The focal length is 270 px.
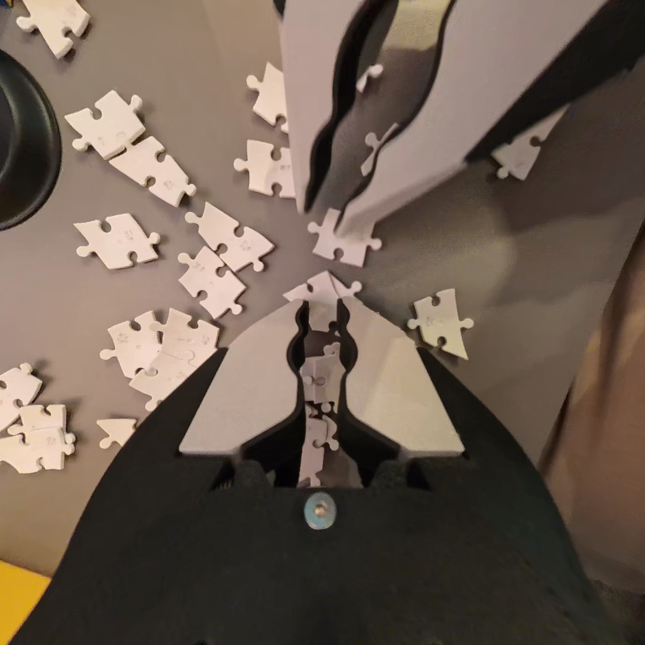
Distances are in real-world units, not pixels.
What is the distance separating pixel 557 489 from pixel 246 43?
0.319 m

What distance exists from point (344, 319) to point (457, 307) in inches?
3.08

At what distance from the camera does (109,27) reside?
0.434 ft

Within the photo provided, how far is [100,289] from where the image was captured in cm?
14.6

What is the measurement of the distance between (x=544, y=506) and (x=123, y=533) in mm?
80

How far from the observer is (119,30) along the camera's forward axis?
0.435ft

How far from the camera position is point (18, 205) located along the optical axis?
0.136 m

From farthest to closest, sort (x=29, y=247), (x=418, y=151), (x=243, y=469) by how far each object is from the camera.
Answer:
1. (x=29, y=247)
2. (x=418, y=151)
3. (x=243, y=469)

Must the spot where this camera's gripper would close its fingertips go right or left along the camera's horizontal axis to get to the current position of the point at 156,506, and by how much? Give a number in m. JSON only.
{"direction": "left", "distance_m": 0.033}

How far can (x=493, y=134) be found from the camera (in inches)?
2.83

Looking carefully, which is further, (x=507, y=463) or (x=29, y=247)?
(x=29, y=247)

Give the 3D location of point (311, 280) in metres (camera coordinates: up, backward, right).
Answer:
(0.023, -0.148, -0.006)

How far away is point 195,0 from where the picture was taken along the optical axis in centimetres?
13.2

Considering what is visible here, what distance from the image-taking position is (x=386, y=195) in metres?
0.097

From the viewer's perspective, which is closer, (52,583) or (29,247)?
(52,583)

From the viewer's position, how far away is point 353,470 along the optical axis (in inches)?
6.37

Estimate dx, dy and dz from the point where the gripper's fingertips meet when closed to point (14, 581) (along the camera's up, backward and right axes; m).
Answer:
(-0.157, -0.010, -0.174)

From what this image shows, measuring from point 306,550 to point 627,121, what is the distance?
0.792ft

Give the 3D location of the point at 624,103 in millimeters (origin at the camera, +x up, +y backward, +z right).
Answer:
(116, -143, 160)

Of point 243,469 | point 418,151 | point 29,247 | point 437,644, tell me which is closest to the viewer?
point 437,644

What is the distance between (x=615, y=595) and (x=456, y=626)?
1566mm

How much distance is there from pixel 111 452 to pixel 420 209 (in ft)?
0.727

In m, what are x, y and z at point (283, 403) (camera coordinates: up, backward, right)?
(-0.022, -0.074, -0.011)

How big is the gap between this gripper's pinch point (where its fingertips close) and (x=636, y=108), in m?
0.196

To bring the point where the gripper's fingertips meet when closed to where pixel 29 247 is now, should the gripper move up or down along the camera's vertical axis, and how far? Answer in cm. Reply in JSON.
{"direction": "up", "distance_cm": 2.9}

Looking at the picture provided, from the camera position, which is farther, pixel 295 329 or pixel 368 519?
pixel 295 329

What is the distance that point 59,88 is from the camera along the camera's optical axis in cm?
13.5
